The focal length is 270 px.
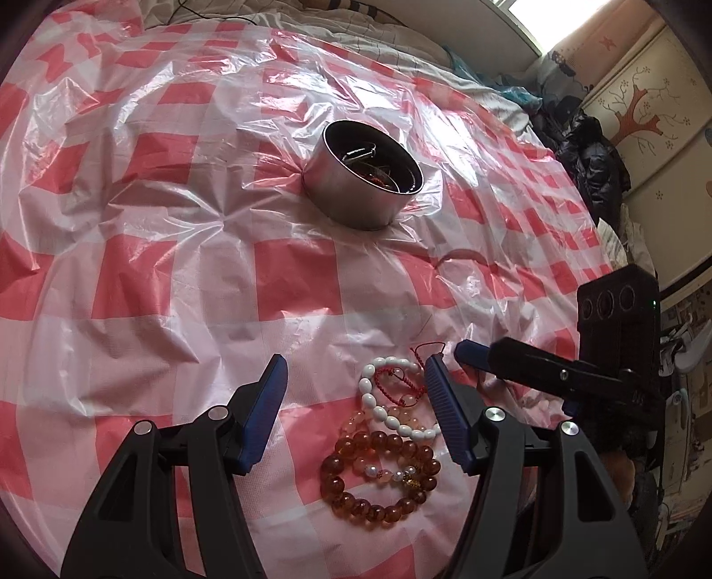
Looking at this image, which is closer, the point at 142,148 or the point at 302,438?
the point at 302,438

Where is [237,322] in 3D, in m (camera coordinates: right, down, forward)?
(-0.067, 0.018, 0.147)

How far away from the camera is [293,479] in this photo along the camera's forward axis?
10.8 centimetres

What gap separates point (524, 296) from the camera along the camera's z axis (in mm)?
303

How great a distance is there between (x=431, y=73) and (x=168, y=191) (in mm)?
723

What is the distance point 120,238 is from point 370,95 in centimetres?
41.3

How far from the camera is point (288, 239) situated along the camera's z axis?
0.183 m

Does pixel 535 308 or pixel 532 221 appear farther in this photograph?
pixel 532 221

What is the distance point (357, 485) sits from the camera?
12.6 centimetres

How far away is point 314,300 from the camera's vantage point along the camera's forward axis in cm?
17.4

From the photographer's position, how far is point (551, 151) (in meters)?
0.658

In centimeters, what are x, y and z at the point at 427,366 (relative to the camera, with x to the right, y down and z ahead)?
(3.3, 3.3, 11.5)

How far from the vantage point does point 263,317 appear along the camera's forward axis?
15.5 centimetres

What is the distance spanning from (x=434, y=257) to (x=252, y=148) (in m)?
0.192

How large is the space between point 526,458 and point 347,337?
12.8 centimetres

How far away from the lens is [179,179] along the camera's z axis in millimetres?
161

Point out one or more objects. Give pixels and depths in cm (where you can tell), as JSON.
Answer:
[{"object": "amber bead bracelet", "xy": [378, 479]}, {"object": "red-and-white checked plastic sheet", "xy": [178, 276], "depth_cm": 14.0}, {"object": "round metal tin", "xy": [352, 196], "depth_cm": 20.0}]

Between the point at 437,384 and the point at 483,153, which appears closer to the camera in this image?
the point at 437,384
